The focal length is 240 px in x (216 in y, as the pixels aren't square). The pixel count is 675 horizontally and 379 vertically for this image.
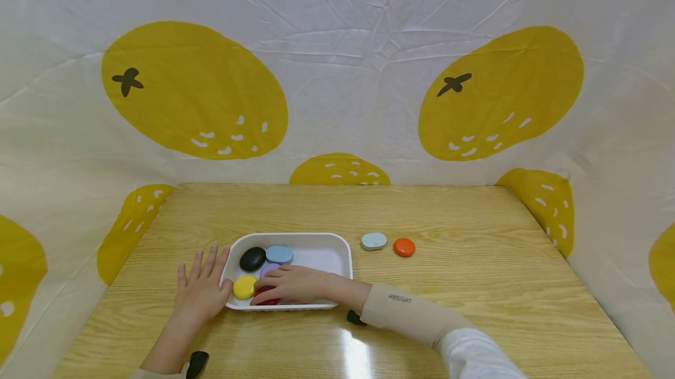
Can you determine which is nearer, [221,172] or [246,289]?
[246,289]

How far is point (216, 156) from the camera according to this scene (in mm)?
627

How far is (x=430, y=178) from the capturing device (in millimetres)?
732

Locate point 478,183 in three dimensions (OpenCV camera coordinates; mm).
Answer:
(430, -18, 751)

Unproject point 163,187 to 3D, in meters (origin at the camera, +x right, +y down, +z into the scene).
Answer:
(-0.470, -0.004, 0.655)

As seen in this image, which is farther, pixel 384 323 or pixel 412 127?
pixel 412 127

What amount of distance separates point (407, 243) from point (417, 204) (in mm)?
160

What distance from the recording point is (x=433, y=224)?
63.8 cm

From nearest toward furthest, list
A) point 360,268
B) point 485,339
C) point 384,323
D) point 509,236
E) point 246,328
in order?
point 485,339, point 384,323, point 246,328, point 360,268, point 509,236

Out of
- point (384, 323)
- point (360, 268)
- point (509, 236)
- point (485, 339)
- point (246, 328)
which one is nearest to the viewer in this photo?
point (485, 339)

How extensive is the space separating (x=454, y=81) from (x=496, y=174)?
0.388 meters

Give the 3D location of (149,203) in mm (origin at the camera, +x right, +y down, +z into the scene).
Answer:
(-445, 38, 575)

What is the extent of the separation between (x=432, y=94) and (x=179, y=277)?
61.5cm

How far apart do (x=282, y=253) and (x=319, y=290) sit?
146 mm

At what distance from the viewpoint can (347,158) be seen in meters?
0.649

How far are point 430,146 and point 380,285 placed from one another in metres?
0.396

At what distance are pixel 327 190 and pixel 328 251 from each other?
222mm

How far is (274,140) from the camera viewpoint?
1.949 feet

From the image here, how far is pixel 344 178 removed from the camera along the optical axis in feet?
2.311

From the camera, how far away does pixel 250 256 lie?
528 mm

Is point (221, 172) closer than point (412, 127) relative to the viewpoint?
No

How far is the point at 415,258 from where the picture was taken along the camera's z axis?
0.571 meters

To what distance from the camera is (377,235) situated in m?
0.579
